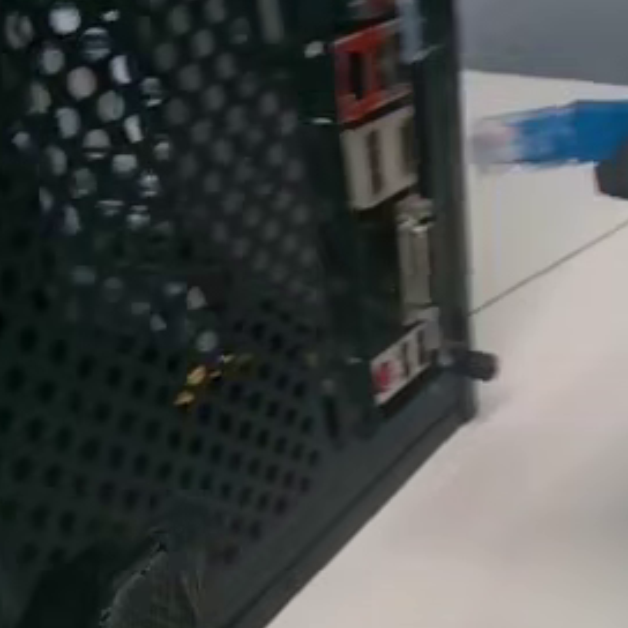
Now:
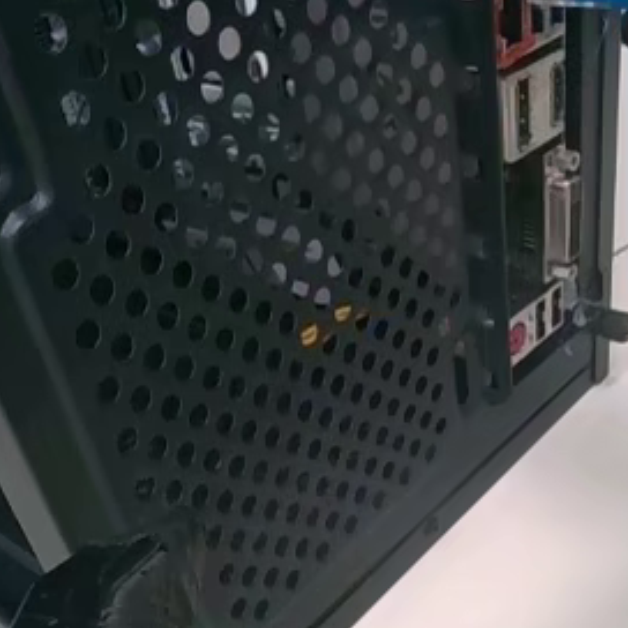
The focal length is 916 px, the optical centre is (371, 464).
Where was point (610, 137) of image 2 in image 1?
[460, 189]
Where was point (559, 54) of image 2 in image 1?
[408, 110]
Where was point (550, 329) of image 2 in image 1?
[416, 369]
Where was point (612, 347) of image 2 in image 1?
[479, 386]
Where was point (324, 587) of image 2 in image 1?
[203, 619]
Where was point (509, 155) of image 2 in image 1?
[362, 202]
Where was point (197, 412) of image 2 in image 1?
[63, 437]
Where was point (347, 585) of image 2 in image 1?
[227, 618]
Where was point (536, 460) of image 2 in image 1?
[412, 495]
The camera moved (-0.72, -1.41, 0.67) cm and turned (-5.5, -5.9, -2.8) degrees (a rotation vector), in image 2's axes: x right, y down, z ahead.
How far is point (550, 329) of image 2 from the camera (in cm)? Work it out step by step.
Match in image 1: (416, 369)
Lens distortion: small
Without the rotation = (416, 369) rotated by (5.5, 5.9, 2.8) degrees = (520, 282)
Disparity in y = 282 - 329 = -47 px
Pixels from centre = 282 - 464 = -182 px
Depth = (focal length * move down - pixels from centre * move ahead) / disparity = (916 * (-1.41) - (-182) * 0.67) / (-47) = (-1291.56 - (-121.94)) / (-47) = -1169.62 / (-47) = 24.9 cm
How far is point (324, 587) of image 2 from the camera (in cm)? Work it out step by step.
Match in image 1: (203, 619)
Lens distortion: small
Without the rotation = (203, 619) rotated by (5.5, 5.9, 2.8) degrees = (295, 522)
Disparity in y = 522 - 587 = -65 px
Pixels from centre = 522 - 464 = 58 px
Depth = (focal length * move down - pixels from centre * move ahead) / disparity = (916 * (-1.41) - 58 * 0.67) / (-65) = (-1291.56 - 38.86) / (-65) = -1330.42 / (-65) = 20.5 cm
